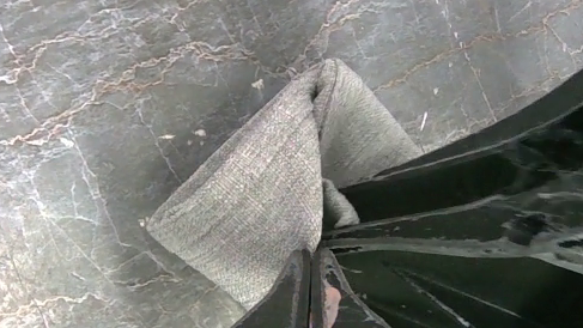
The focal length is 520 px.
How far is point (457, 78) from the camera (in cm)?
21.0
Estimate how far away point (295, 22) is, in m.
0.183
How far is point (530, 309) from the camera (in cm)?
12.6
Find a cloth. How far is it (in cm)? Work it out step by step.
Location: (322, 139)
Edge pixels: (198, 269), (377, 100)
Span in the image = sqrt((377 - 198)^2 + (269 - 100)^2) = 246 px
Actual span ≈ 7.8 cm
Distance from the camera = focal length * actual span / span in the image = 520 * 7.8 / 246 = 16.5 cm
